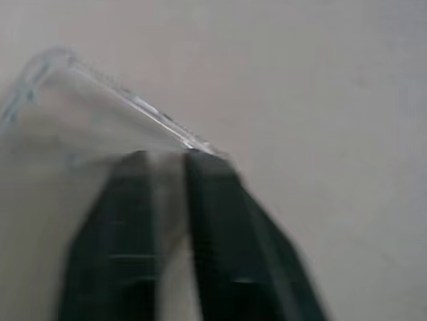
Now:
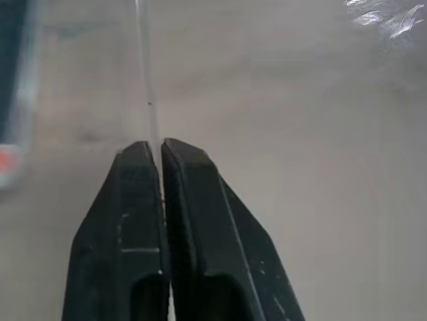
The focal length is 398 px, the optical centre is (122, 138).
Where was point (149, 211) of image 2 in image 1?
on the gripper
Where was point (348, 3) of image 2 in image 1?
out of view
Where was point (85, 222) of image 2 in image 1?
on the gripper
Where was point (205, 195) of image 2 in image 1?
on the gripper
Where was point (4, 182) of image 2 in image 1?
out of view
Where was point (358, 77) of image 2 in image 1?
out of view
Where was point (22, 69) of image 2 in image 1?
out of view
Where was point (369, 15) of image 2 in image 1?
out of view
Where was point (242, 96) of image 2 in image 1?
out of view
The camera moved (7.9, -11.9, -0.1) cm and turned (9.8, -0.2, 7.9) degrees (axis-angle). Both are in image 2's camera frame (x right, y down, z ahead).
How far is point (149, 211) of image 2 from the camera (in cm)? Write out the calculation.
Match in image 1: it moves with the camera, so can't triangulate
Depth ≈ 6.8 cm
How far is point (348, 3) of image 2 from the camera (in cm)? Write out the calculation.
Match in image 1: out of view, so can't triangulate
Depth ≈ 14.4 cm
